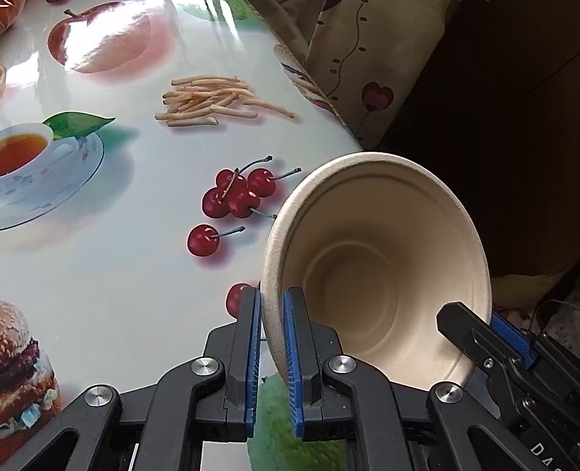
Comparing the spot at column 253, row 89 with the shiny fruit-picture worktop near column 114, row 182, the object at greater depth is the spot at column 253, row 89.
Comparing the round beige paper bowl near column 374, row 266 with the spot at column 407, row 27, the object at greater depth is the spot at column 407, row 27.
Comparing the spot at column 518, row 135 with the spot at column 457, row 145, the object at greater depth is the spot at column 457, row 145.
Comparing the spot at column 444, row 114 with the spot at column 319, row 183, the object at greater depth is the spot at column 444, row 114.
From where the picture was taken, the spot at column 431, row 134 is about 0.784 meters away.
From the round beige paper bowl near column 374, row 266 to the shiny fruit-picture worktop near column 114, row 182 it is 0.154 meters.
